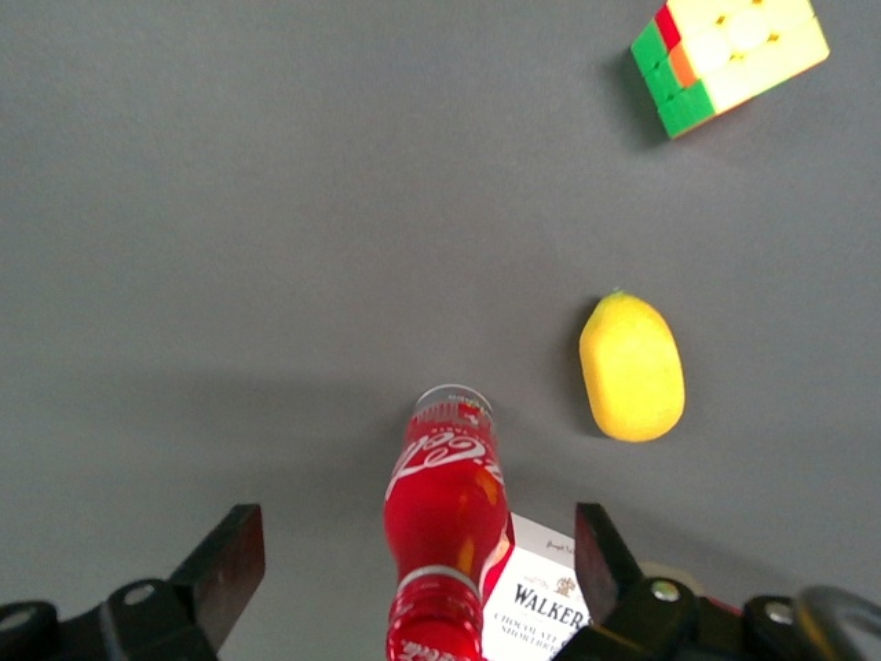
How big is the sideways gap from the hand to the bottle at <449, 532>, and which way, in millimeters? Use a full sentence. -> The horizontal offset in the image from the tool tip to the bottle at <449, 532> is 10mm right.
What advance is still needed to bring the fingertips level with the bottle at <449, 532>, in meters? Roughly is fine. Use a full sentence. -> The fingertips would draw level with the bottle at <449, 532> after a forward move of 0.03m.
